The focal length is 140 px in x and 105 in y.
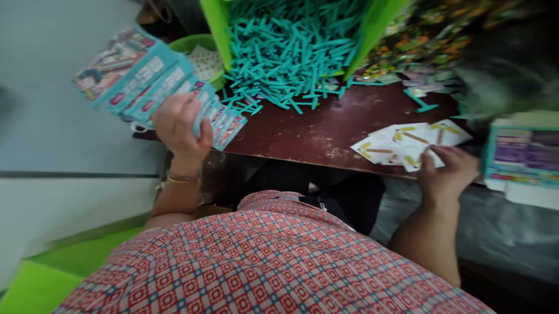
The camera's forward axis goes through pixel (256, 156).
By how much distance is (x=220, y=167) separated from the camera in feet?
2.642

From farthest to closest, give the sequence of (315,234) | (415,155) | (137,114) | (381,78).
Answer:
(381,78) > (415,155) > (137,114) > (315,234)

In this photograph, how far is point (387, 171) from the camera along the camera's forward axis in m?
0.417

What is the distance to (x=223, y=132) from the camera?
1.562ft

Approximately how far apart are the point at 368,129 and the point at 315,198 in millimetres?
335

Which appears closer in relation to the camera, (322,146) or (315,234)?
(315,234)

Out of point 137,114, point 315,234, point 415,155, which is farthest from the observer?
point 415,155

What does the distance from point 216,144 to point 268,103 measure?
0.930ft

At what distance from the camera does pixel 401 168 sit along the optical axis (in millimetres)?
416

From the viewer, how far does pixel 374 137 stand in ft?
1.420

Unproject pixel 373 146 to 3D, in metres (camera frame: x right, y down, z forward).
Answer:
(0.359, -0.041, 0.425)

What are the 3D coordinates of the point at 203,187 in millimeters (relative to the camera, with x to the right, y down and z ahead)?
(-260, 203, 681)

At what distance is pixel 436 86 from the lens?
44.2 cm

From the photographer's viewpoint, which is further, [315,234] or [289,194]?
[289,194]

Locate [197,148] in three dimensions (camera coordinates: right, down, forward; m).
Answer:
(-0.096, -0.017, 0.226)

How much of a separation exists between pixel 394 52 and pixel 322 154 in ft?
1.601

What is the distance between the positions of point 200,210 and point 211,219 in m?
0.545

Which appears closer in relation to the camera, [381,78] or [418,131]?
[418,131]

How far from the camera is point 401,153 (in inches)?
16.16

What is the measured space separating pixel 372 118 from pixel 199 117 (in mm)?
530

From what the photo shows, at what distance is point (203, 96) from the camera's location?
1.082 ft

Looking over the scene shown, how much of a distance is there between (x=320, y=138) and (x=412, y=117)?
28.5 cm

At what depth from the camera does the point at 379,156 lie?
41.4 cm
